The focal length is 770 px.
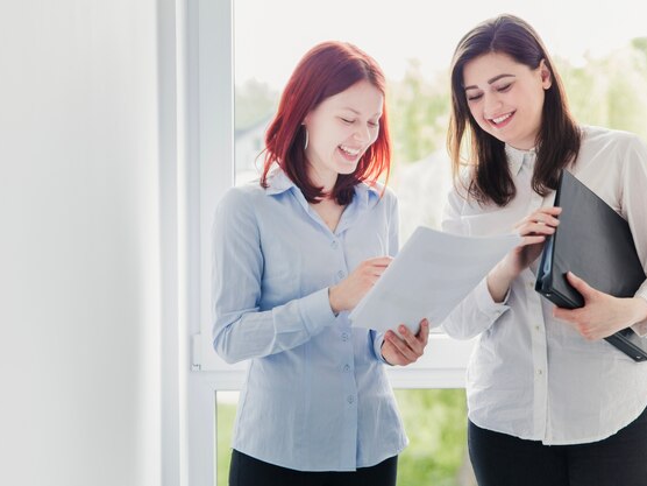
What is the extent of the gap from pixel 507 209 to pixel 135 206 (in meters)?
0.74

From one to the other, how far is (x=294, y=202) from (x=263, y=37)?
76 cm

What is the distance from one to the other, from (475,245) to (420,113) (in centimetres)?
100

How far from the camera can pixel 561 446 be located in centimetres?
147

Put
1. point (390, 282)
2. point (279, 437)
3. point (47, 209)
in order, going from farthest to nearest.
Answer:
point (279, 437) → point (390, 282) → point (47, 209)

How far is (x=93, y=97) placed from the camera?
1144 mm

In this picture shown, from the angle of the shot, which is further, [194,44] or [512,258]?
[194,44]

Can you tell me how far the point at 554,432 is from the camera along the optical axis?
1441 mm

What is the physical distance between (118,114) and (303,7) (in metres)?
0.92

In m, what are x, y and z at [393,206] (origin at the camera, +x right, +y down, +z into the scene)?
(0.15, -0.07, 1.60)

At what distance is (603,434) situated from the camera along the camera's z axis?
142cm

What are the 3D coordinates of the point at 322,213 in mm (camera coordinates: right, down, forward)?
(-1, -58, 1536)

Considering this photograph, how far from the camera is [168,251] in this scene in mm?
1866

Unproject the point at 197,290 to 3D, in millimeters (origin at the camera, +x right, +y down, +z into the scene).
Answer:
(-338, 128, 2070)

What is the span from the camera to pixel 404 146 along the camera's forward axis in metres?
2.12

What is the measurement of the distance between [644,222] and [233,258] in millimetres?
775

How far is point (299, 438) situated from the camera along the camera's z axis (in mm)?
1439

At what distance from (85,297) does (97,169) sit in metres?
0.20

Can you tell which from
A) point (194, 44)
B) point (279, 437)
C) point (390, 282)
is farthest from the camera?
point (194, 44)

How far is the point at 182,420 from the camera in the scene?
192cm

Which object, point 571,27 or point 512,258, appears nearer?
point 512,258

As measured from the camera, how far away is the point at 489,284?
1.50 metres
